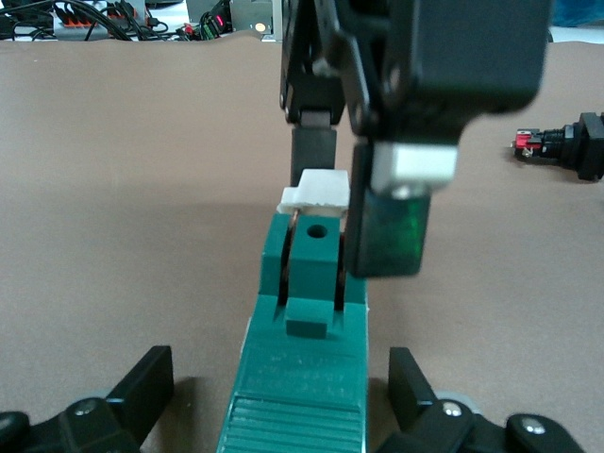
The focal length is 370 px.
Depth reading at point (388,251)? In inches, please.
Around 4.2 inches
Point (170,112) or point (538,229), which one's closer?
Point (538,229)
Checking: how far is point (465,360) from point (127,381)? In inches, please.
Around 5.2 inches
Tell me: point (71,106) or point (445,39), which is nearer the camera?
Point (445,39)
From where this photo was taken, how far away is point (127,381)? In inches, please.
Around 4.8 inches
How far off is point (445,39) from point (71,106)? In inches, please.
Around 16.9 inches
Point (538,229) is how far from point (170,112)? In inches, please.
Around 13.3 inches
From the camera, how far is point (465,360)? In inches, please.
Around 6.1 inches
